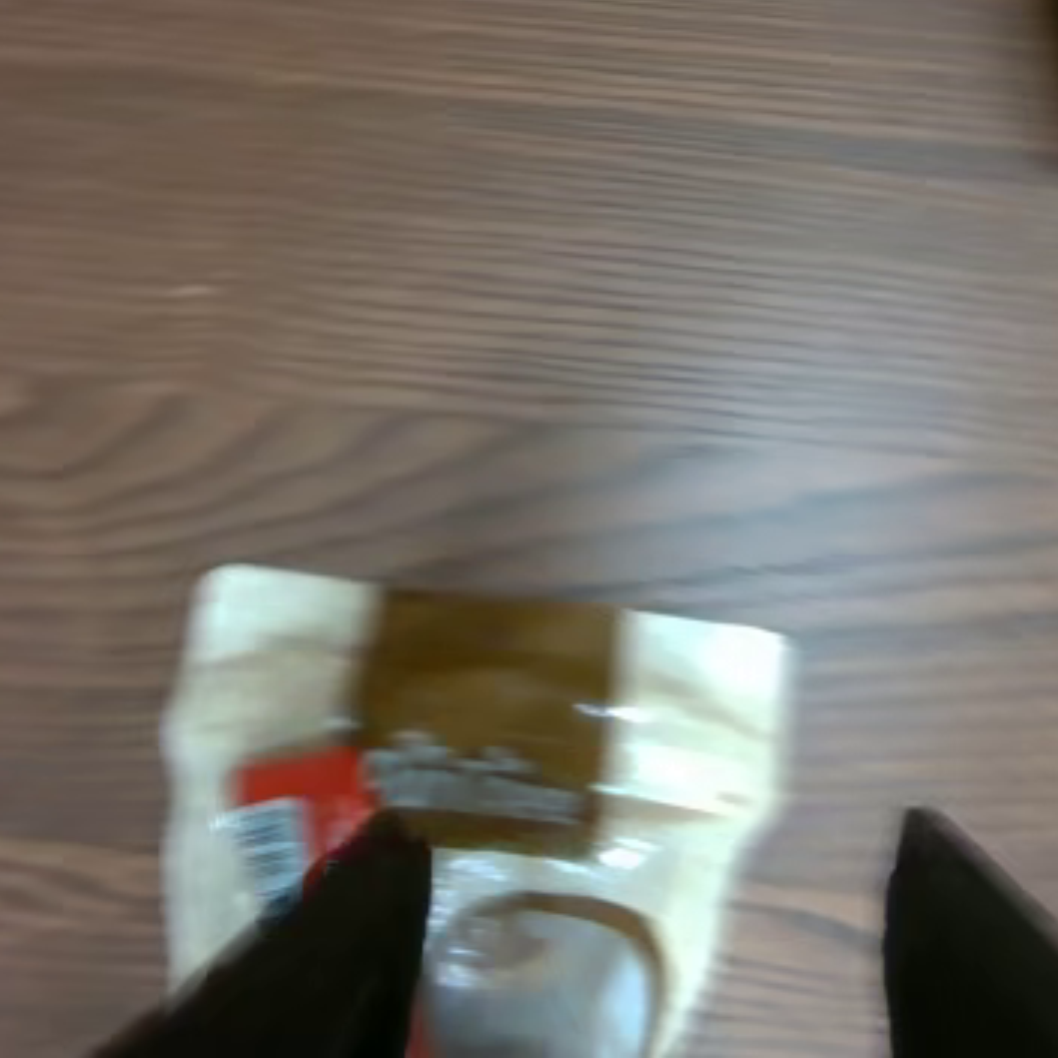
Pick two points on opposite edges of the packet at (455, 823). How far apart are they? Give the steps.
True size: about 14.9 cm
Edges: (171, 791), (743, 857)
Size in the image = sqrt((743 - 171)^2 + (857 - 791)^2) = 576 px
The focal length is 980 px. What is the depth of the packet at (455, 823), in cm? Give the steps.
Depth = focal length * true size / size in the image = 980 * 14.9 / 576 = 25.4 cm
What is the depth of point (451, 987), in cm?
23.3
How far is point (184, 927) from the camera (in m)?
0.249
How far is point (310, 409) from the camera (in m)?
0.264
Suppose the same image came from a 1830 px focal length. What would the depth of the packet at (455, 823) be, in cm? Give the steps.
Depth = focal length * true size / size in the image = 1830 * 14.9 / 576 = 47.3 cm
